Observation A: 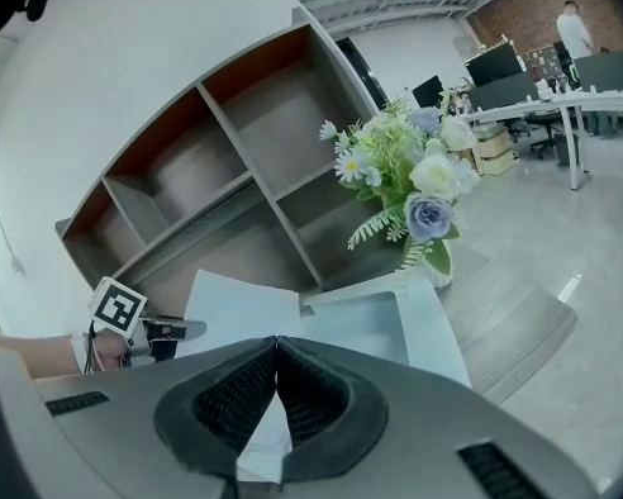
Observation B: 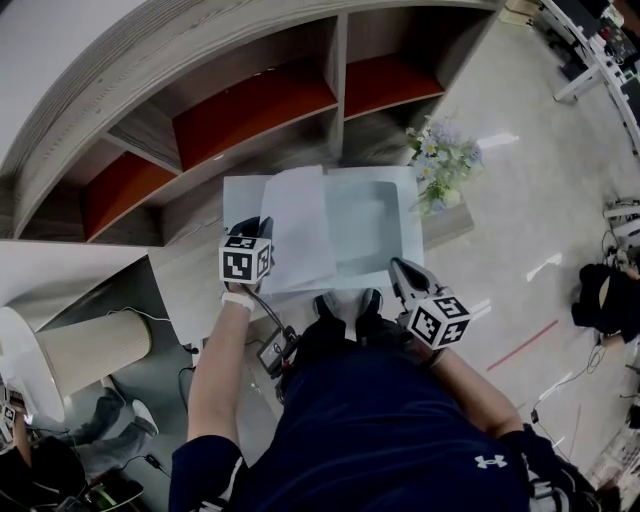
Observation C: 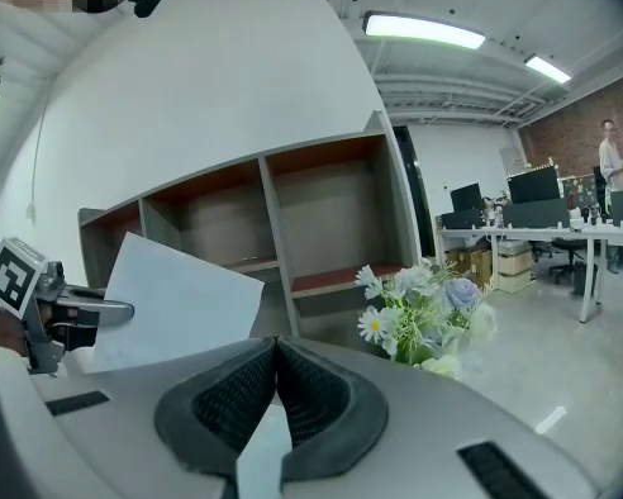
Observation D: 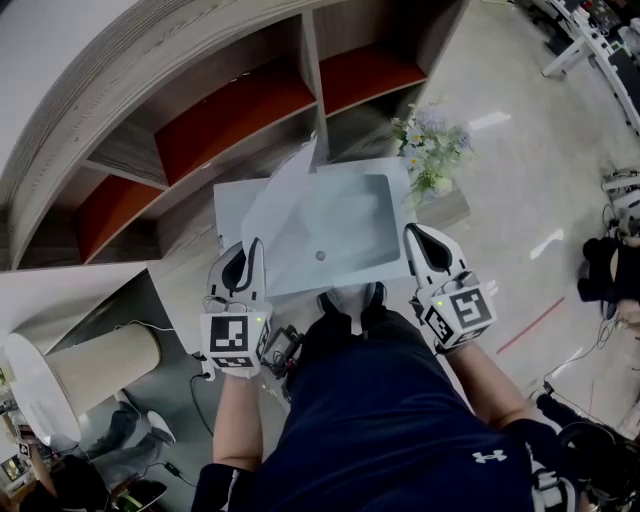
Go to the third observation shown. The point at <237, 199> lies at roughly 46.9 centimetres from the camera.
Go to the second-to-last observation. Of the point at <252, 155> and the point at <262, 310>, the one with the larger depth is the point at <262, 310>.
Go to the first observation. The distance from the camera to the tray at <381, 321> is 31.7 centimetres.
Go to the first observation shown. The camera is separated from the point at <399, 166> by 17.6 centimetres.
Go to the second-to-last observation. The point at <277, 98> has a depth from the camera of 44.7 centimetres.
